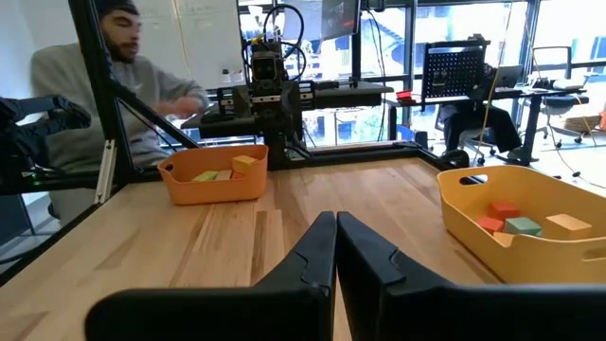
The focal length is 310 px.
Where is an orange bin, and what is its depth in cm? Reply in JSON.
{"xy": [187, 162], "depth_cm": 67.4}
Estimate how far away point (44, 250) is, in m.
0.464
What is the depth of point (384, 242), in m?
0.080
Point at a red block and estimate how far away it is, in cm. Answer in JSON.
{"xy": [504, 209], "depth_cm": 43.8}
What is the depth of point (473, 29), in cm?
367.4
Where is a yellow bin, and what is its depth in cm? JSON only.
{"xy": [537, 260], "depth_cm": 29.8}
